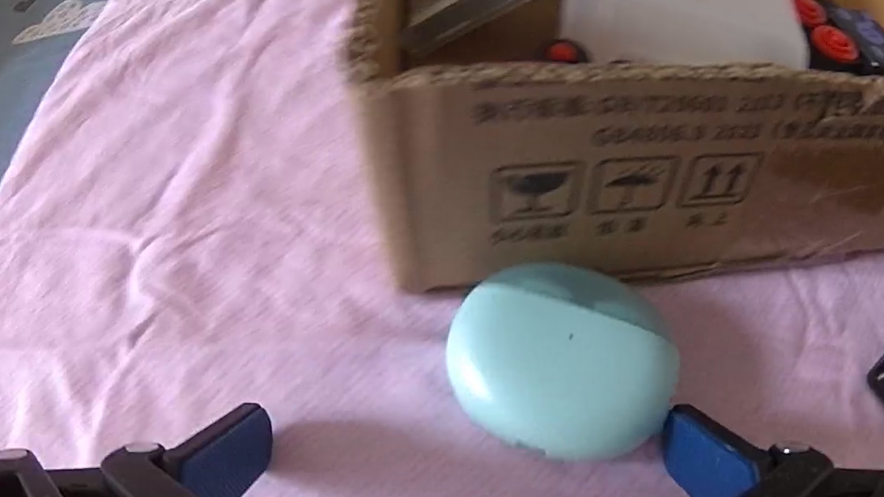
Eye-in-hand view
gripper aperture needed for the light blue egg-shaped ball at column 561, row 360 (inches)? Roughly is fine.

About 2in.

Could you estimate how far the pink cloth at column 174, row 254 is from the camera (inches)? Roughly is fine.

I'd estimate 7in.

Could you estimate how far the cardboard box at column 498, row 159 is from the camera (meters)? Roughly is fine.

Its depth is about 0.13m.

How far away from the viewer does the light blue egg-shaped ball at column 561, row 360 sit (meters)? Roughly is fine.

Around 0.14m.

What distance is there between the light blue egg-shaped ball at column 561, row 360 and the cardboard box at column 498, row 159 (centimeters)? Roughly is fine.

I'd say 5cm.

